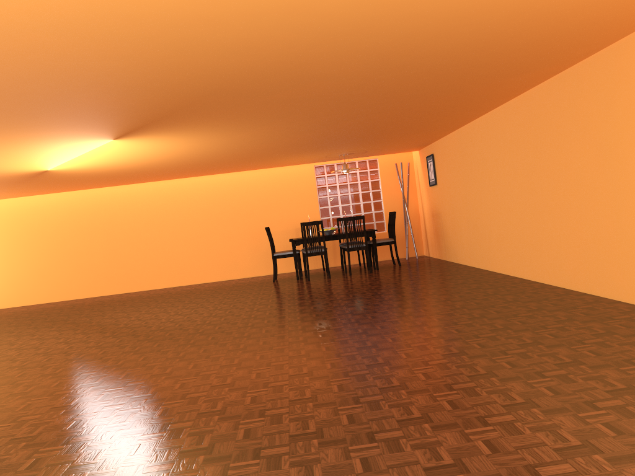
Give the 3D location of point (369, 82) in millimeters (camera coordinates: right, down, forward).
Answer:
(361, -1075, 3789)

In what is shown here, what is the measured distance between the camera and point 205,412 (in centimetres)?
252

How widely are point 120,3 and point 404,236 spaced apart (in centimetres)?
756

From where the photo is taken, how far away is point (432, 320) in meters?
3.95

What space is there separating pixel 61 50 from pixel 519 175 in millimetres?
4089

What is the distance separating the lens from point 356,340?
360cm

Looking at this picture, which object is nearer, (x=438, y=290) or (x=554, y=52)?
(x=554, y=52)

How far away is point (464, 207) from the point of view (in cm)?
688

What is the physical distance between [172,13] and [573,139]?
319 cm

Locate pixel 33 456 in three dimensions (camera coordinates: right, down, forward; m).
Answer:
(-1.16, 0.89, 2.24)

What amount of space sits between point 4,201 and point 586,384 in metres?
9.11

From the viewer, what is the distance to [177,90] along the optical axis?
339 cm

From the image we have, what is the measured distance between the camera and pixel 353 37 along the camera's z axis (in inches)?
110

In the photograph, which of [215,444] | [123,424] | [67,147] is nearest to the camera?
[215,444]

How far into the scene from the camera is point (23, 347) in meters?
4.92

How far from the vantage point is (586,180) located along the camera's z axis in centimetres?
405

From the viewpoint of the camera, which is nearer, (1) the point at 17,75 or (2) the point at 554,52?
(1) the point at 17,75

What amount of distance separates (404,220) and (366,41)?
6255 mm

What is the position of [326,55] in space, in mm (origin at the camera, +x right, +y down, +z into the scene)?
(50, -1013, 3049)

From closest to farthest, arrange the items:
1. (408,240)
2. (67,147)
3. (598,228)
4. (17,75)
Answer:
1. (17,75)
2. (598,228)
3. (67,147)
4. (408,240)

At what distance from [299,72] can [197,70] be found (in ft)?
2.09

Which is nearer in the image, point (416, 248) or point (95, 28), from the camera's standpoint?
point (95, 28)

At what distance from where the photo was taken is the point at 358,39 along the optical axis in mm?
2836
